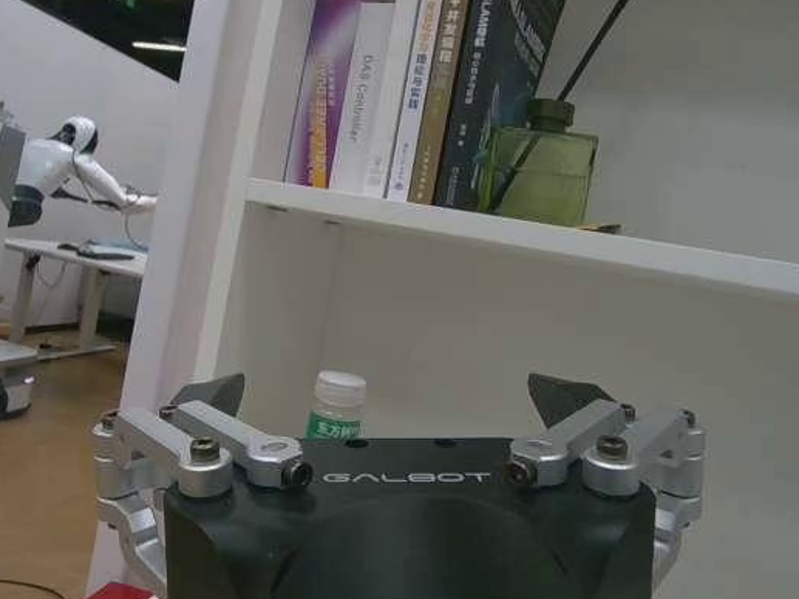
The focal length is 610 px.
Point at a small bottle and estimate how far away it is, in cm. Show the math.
Pixel: (339, 403)
Edges: (313, 403), (362, 410)
Span in pixels = √((362 - 313)² + (410 - 403)²) = 49 px
Physical span ≈ 3.8 cm
Depth = focal length × physical span / span in pixels = 610 × 3.8 / 49 = 47.3 cm
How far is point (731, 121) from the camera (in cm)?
59.0
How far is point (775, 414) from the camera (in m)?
0.567
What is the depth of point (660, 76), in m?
0.611
